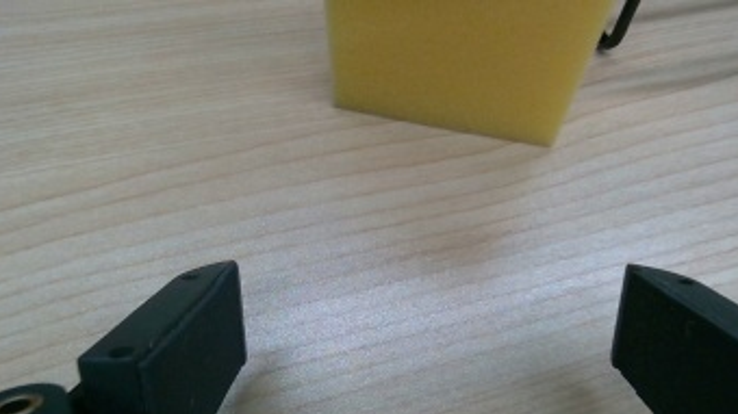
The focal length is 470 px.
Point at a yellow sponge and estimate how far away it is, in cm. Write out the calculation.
Location: (469, 66)
Edge pixels: (335, 72), (582, 72)
Size in the image = 582 - 335 = 247 px
True size: about 6.7 cm
Distance = focal length * true size / size in the image = 470 * 6.7 / 247 = 12.7 cm
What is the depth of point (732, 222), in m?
0.13
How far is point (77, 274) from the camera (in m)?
0.12
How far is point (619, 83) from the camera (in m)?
0.16
